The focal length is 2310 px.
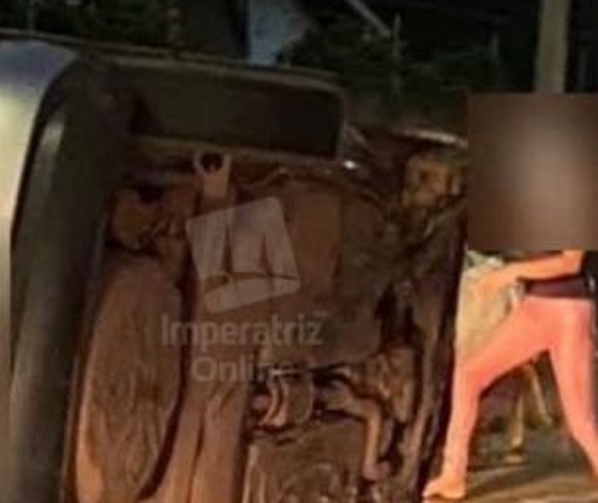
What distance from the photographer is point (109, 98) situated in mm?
5684

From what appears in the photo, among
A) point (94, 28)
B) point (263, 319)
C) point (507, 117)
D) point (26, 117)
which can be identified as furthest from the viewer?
point (94, 28)

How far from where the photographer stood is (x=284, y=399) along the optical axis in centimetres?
679

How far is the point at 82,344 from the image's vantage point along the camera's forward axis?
221 inches

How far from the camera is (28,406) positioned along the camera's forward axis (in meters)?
5.42

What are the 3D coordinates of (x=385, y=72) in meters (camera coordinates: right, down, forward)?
(1.12, -2.31, 29.89)

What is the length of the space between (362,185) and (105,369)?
160cm

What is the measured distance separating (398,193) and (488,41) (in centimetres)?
3362

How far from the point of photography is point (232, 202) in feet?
20.9

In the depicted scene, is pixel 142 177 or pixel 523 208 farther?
pixel 523 208

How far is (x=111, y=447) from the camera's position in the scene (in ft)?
19.2

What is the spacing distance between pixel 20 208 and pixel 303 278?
156 centimetres

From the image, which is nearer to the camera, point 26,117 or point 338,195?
point 26,117

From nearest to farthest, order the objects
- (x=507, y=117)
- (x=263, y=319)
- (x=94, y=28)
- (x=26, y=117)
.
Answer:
1. (x=26, y=117)
2. (x=263, y=319)
3. (x=507, y=117)
4. (x=94, y=28)

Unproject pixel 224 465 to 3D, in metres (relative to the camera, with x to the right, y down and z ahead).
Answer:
(-0.21, 0.60, 6.45)

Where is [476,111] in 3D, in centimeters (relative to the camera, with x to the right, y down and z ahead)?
(66, -52, 856)

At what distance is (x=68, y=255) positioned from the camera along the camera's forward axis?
18.0ft

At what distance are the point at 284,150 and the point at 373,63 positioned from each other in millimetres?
24962

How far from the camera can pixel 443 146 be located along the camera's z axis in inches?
311

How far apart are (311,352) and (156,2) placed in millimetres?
22021

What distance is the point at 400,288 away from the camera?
7587 millimetres

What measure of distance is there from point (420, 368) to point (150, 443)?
6.31ft

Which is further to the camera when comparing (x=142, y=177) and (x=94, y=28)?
(x=94, y=28)
